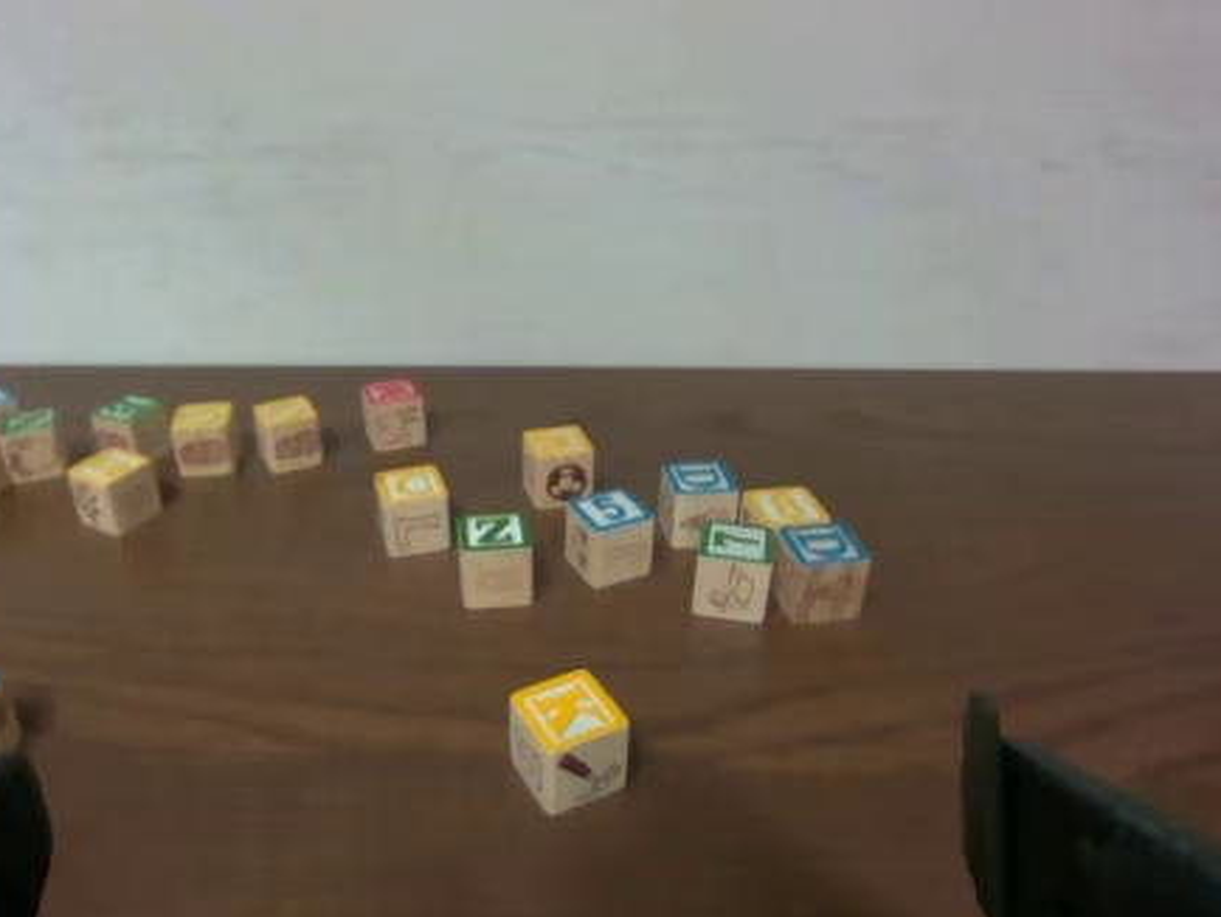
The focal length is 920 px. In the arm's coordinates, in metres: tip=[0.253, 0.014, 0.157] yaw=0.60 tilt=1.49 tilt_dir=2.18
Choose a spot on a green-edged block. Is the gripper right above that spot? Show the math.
Green-edged block: pixel (490, 533)
Where the gripper would land: below the picture
Offset right in the picture ≈ -0.009 m
Offset up in the picture ≈ 0.269 m
Picture right, in the arm's axes = (cos(yaw), sin(yaw)) = (cos(0.60), sin(0.60)) = (0.825, 0.565)
Picture up, in the arm's axes = (-sin(yaw), cos(yaw)) = (-0.565, 0.825)
Move = offset right × picture right + offset up × picture up = -0.009 × (0.825, 0.565) + 0.269 × (-0.565, 0.825) = (-0.159, 0.217) m
Goal = tip + move = (0.253, 0.014) + (-0.159, 0.217) = (0.094, 0.231) m
Distance to move = √((-0.159)² + 0.217²) = 0.269 m
Lined up (within 0.02 m)? 0.269 ≥ 0.02, so no
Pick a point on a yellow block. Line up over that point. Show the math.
Yellow block: pixel (566, 707)
Where the gripper would land: below the picture
Offset right in the picture ≈ 0.017 m
Offset up in the picture ≈ 0.165 m
Picture right, in the arm's axes = (cos(yaw), sin(yaw)) = (cos(0.60), sin(0.60)) = (0.825, 0.565)
Picture up, in the arm's axes = (-sin(yaw), cos(yaw)) = (-0.565, 0.825)
Move = offset right × picture right + offset up × picture up = 0.017 × (0.825, 0.565) + 0.165 × (-0.565, 0.825) = (-0.079, 0.146) m
Goal = tip + move = (0.253, 0.014) + (-0.079, 0.146) = (0.174, 0.160) m
Distance to move = √((-0.079)² + 0.146²) = 0.166 m
Lined up before the move (within 0.02 m)? 0.166 ≥ 0.02, so no
